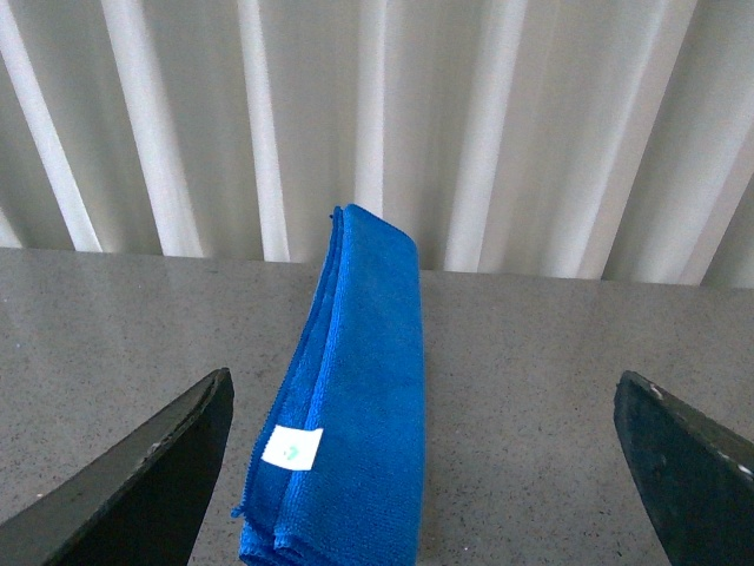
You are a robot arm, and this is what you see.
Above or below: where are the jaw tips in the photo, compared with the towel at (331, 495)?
above
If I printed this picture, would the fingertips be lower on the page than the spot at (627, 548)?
no
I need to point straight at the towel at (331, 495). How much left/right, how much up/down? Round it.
left by 3 cm, down by 14 cm
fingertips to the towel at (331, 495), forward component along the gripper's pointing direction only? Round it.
8 cm
